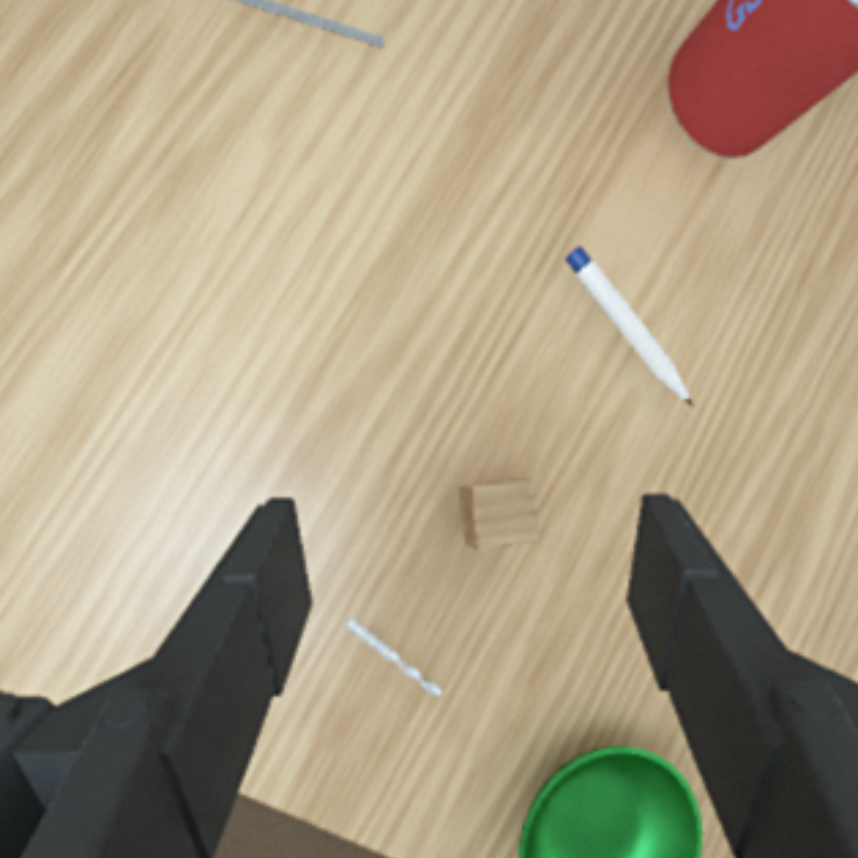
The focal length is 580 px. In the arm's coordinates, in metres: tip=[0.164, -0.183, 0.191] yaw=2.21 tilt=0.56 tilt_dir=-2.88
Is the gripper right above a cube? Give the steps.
Cube: pixel (498, 515)
Where the gripper would land: (387, 509)
Error right in the image ≈ 0.049 m
Error up in the image ≈ -0.003 m
Image right, in the arm's axes = (cos(yaw), sin(yaw)) = (cos(2.21), sin(2.21)) = (-0.597, 0.803)
Image up, in the arm's axes = (-sin(yaw), cos(yaw)) = (-0.803, -0.597)
Move = error right × image right + error up × image up = 0.049 × (-0.597, 0.803) + (-0.003) × (-0.803, -0.597) = (-0.027, 0.041) m
Target = tip + move = (0.164, -0.183) + (-0.027, 0.041) = (0.137, -0.142) m
Length of the move = √((-0.027)² + 0.041²) = 0.049 m
Lined up (within 0.02 m)? 0.049 ≥ 0.02, so no
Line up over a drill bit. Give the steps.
Drill bit: pixel (389, 654)
Where the gripper would land: (387, 509)
Error right in the image ≈ 0.000 m
Error up in the image ≈ -0.071 m
Image right, in the arm's axes = (cos(yaw), sin(yaw)) = (cos(2.21), sin(2.21)) = (-0.597, 0.803)
Image up, in the arm's axes = (-sin(yaw), cos(yaw)) = (-0.803, -0.597)
Move = error right × image right + error up × image up = 0.000 × (-0.597, 0.803) + (-0.071) × (-0.803, -0.597) = (0.057, 0.042) m
Target = tip + move = (0.164, -0.183) + (0.057, 0.042) = (0.221, -0.141) m
Length of the move = √(0.057² + 0.042²) = 0.071 m
Lined up before moving (within 0.02 m)? 0.071 ≥ 0.02, so no
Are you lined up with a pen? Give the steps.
Pen: pixel (627, 321)
Where the gripper would land: (387, 509)
Error right in the image ≈ 0.127 m
Error up in the image ≈ 0.099 m
Image right, in the arm's axes = (cos(yaw), sin(yaw)) = (cos(2.21), sin(2.21)) = (-0.597, 0.803)
Image up, in the arm's axes = (-sin(yaw), cos(yaw)) = (-0.803, -0.597)
Move = error right × image right + error up × image up = 0.127 × (-0.597, 0.803) + 0.099 × (-0.803, -0.597) = (-0.155, 0.043) m
Target = tip + move = (0.164, -0.183) + (-0.155, 0.043) = (0.009, -0.140) m
Length of the move = √((-0.155)² + 0.043²) = 0.161 m
Lined up (within 0.02 m)? 0.161 ≥ 0.02, so no
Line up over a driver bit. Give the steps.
Driver bit: pixel (301, 17)
Where the gripper would land: (387, 509)
Error right in the image ≈ -0.040 m
Error up in the image ≈ 0.239 m
Image right, in the arm's axes = (cos(yaw), sin(yaw)) = (cos(2.21), sin(2.21)) = (-0.597, 0.803)
Image up, in the arm's axes = (-sin(yaw), cos(yaw)) = (-0.803, -0.597)
Move = error right × image right + error up × image up = -0.040 × (-0.597, 0.803) + 0.239 × (-0.803, -0.597) = (-0.168, -0.175) m
Target = tip + move = (0.164, -0.183) + (-0.168, -0.175) = (-0.004, -0.358) m
Length of the move = √((-0.168)² + (-0.175)²) = 0.243 m
Lined up before moving (within 0.02 m)? 0.243 ≥ 0.02, so no
